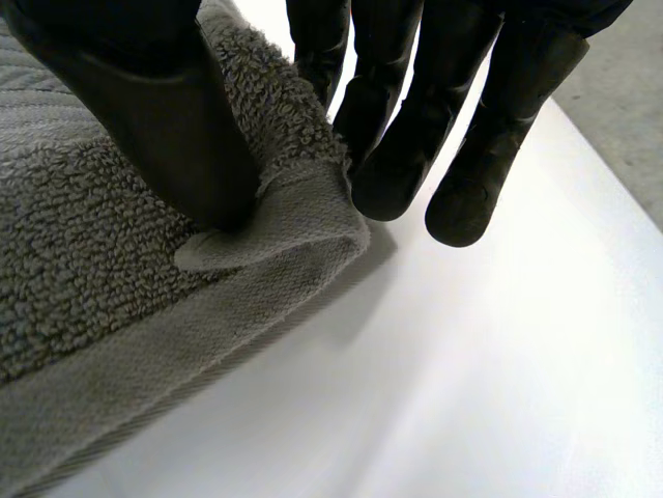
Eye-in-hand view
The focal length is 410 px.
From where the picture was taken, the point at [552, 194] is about 36.7 centimetres away.
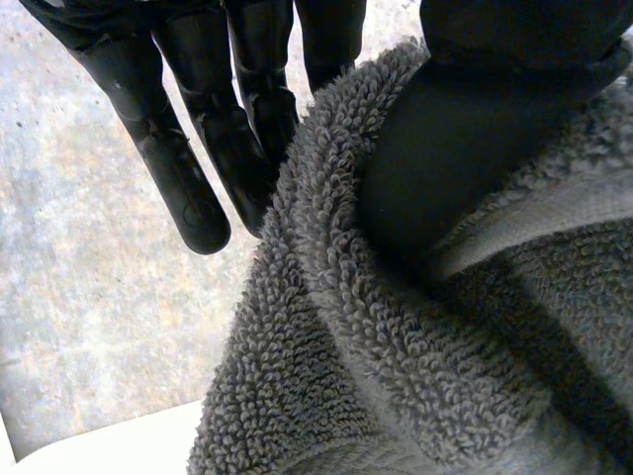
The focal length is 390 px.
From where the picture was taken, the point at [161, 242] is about 59.6 centimetres away.
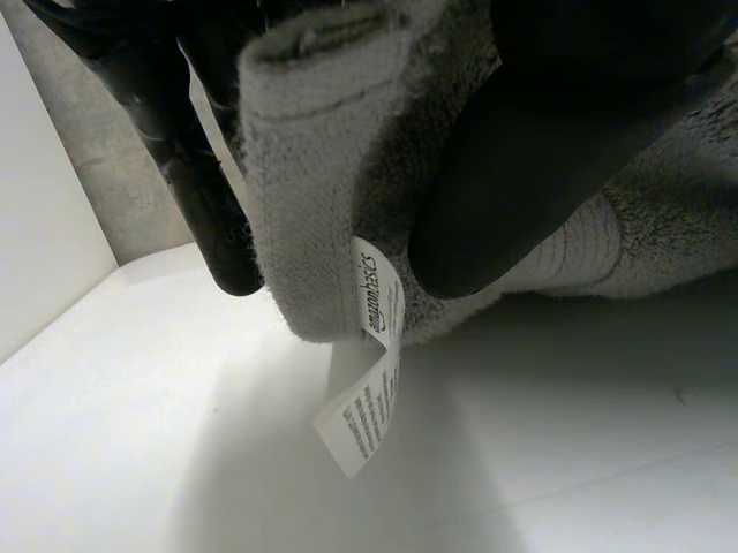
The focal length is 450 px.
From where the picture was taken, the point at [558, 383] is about 18.6 centimetres away.
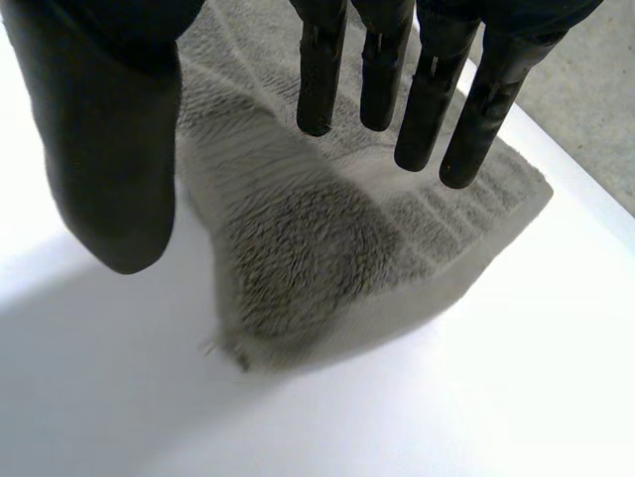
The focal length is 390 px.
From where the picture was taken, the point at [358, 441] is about 23.2 centimetres away.
